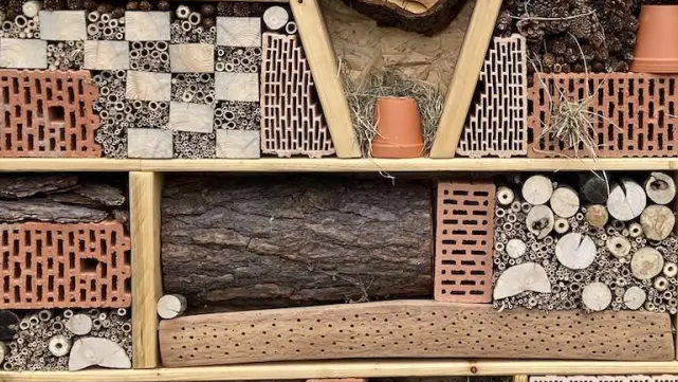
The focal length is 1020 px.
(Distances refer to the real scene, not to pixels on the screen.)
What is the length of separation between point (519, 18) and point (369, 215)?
64 centimetres

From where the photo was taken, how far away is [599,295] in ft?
8.44

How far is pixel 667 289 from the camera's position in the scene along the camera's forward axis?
8.41 ft

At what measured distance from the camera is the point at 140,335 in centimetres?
271

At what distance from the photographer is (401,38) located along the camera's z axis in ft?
9.20

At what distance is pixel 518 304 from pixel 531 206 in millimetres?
256

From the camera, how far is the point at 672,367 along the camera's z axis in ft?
8.40

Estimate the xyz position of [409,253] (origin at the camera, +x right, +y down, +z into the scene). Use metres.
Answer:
(0.19, 0.16, 2.66)

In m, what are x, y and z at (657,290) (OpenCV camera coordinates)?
(0.83, 0.26, 2.57)

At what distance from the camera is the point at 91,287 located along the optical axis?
2.71 meters

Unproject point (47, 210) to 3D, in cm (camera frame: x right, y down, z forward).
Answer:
(-72, 5, 274)

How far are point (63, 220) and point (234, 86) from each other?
56 centimetres

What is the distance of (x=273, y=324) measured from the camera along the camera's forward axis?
107 inches

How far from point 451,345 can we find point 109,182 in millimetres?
986

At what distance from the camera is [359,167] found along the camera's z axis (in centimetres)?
257

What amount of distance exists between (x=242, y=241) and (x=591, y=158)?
3.04 ft

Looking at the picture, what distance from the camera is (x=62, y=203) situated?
2.75 meters

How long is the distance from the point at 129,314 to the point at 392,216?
0.71 metres
